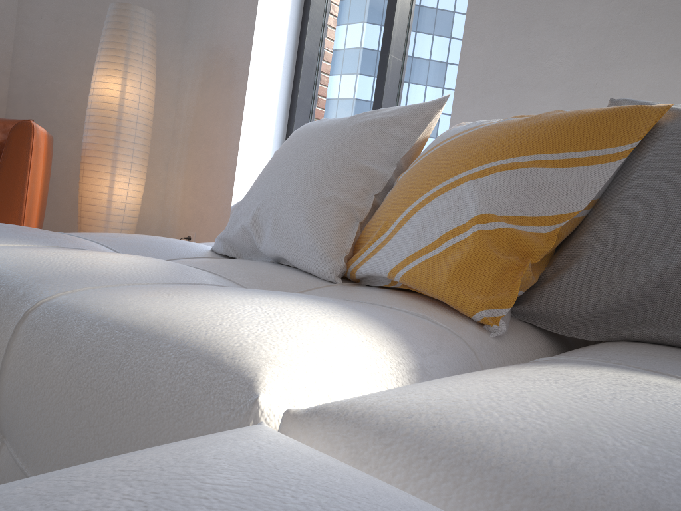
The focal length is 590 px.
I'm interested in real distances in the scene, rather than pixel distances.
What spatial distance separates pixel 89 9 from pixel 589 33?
2.91 m

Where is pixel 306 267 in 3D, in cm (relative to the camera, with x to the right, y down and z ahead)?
(-7, 2, 119)

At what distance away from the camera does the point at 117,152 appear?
3.13 m

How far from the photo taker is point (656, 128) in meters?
0.96

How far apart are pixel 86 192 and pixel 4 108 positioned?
95 cm

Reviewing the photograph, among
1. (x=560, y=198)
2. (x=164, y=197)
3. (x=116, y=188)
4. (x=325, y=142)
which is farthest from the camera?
(x=164, y=197)

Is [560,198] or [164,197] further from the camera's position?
[164,197]

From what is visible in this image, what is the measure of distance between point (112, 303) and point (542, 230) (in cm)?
65

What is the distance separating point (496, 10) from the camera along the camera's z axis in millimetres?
2316

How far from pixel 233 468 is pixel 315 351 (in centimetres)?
30

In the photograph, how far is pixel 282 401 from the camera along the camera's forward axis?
0.47 m

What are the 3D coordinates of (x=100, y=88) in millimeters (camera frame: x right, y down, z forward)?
(-1268, -884, 3118)

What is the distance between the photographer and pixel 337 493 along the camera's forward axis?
24 centimetres

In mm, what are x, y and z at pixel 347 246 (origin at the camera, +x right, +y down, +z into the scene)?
(14, -18, 1188)

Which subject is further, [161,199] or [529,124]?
[161,199]

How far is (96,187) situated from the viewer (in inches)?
123

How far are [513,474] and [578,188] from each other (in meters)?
0.70

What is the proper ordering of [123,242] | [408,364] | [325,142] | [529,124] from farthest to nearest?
[123,242], [325,142], [529,124], [408,364]

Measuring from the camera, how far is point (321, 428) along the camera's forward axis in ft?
1.34

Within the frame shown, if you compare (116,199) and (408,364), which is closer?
(408,364)

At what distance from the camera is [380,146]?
127 cm

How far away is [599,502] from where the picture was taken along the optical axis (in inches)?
12.4

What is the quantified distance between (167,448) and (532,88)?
7.24 ft
